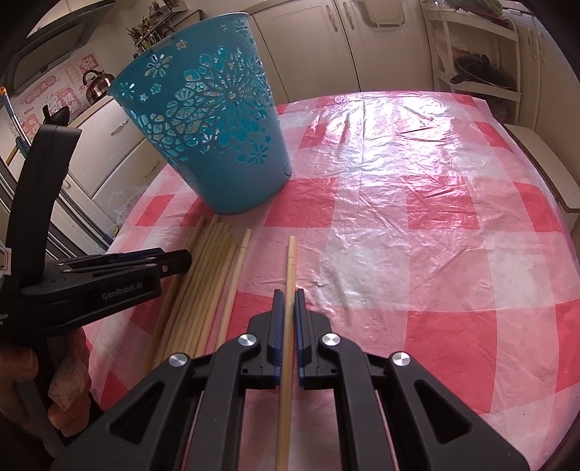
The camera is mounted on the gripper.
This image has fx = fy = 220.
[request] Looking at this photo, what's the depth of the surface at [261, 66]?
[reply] Its depth is about 13.2 centimetres.
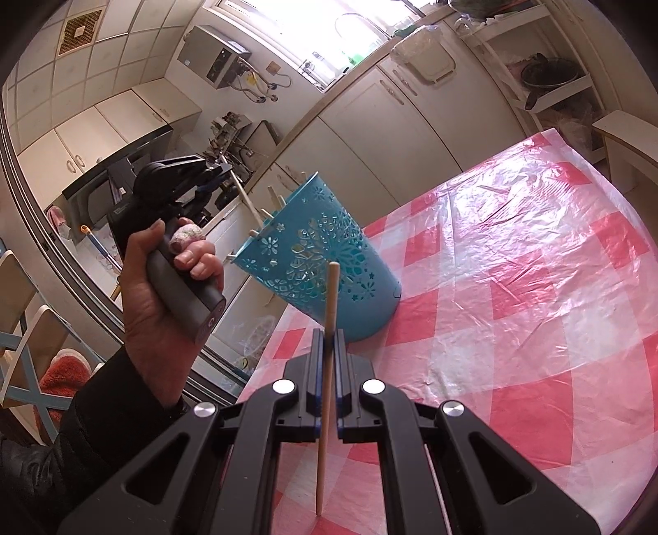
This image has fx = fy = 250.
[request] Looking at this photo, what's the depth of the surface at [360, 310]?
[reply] Its depth is about 25.1 centimetres.
